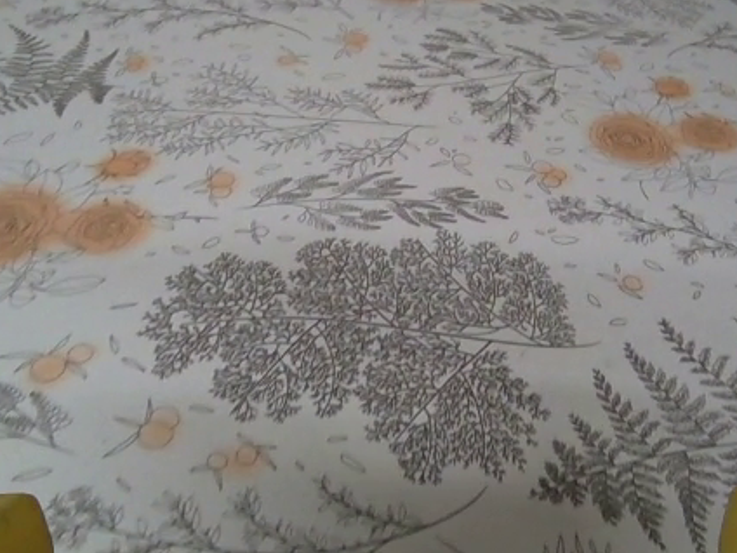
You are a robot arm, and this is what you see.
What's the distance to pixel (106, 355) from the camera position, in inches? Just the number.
9.3

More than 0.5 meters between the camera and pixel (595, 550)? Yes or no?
No.

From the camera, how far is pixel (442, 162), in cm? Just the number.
30.9

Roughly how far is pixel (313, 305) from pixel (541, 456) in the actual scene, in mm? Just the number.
96

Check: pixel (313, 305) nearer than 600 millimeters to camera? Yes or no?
Yes.

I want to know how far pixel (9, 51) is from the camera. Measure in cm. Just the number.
35.9

